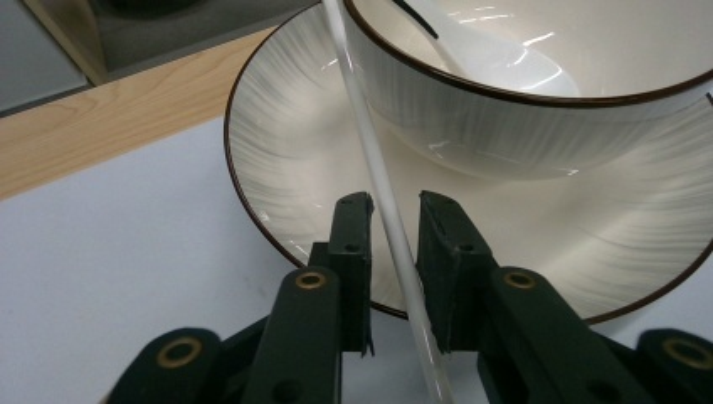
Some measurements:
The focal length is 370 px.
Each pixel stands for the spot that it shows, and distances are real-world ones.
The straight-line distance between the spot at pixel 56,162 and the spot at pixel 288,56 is 148 millimetres.
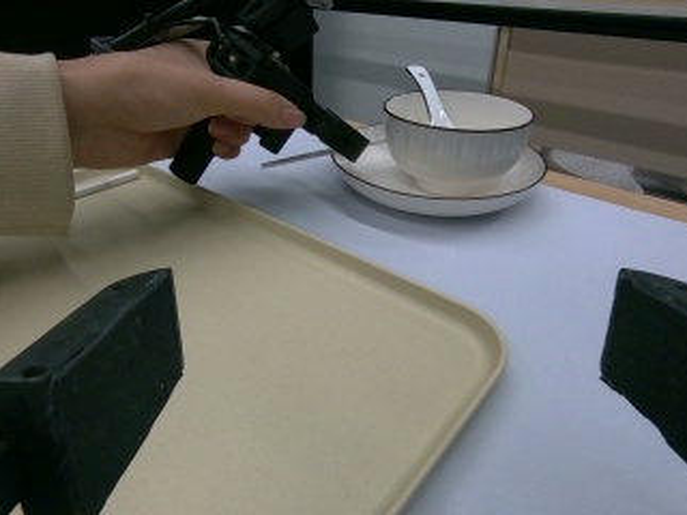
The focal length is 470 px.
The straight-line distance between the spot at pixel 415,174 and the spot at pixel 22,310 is 271 millimetres.
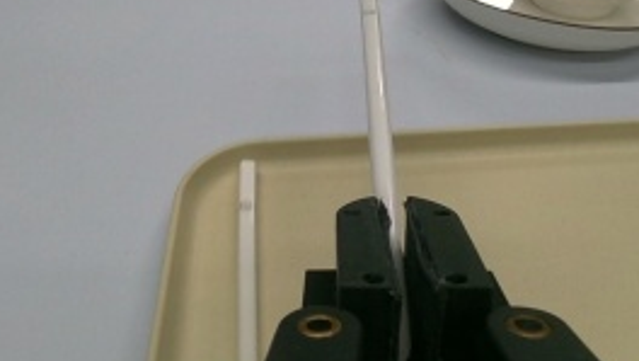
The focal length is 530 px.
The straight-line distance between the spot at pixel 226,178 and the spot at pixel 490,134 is 123 millimetres.
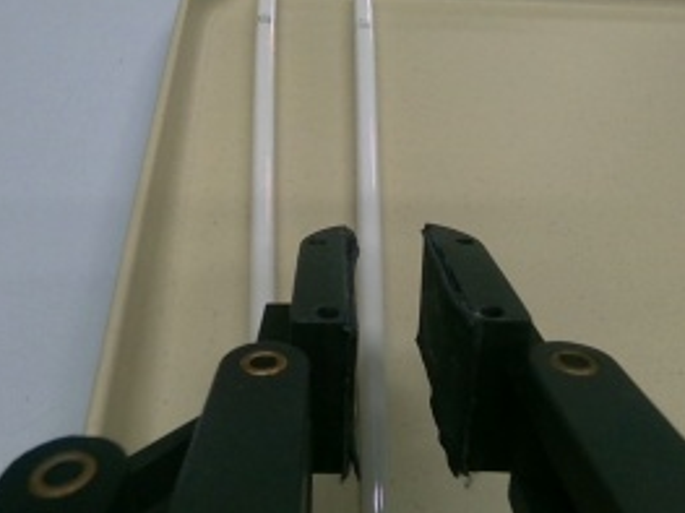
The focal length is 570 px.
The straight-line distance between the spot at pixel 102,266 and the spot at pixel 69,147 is 47 millimetres.
